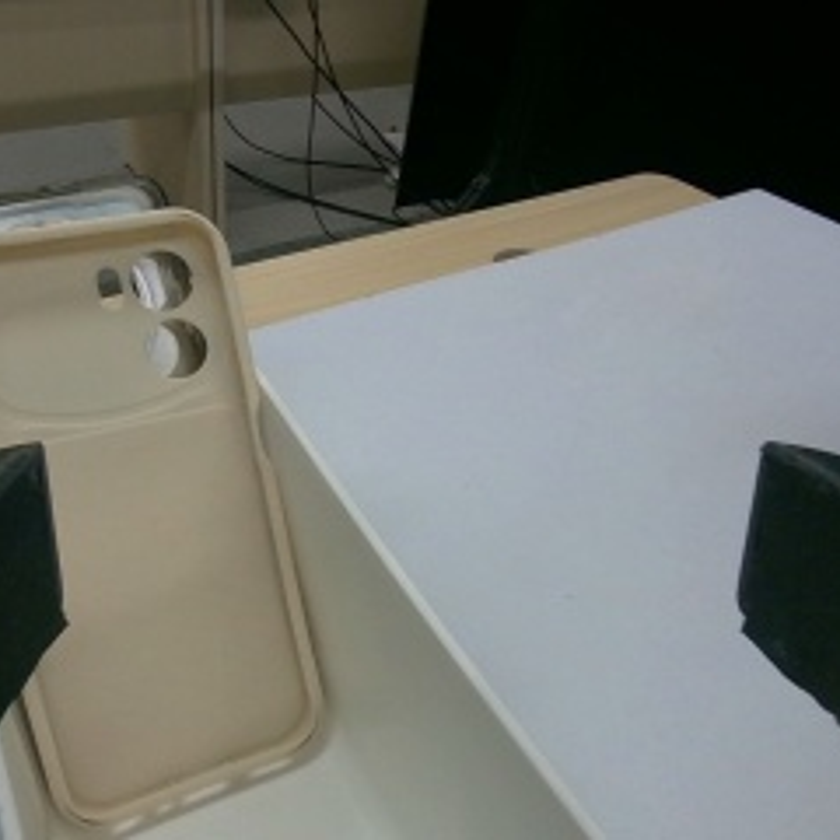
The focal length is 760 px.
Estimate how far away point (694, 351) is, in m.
0.438
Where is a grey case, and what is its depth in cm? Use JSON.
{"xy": [19, 218], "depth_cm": 21.7}
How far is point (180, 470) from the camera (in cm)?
23.0
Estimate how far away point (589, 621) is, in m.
0.289
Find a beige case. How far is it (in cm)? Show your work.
Position in the image: (131, 526)
Endpoints: (50, 210), (197, 798)
Size in pixels = √((197 - 50)² + (798 - 210)²) = 606 px
True size ≈ 17.9 cm
Distance = focal length × true size / size in pixels = 760 × 17.9 / 606 = 22.4 cm
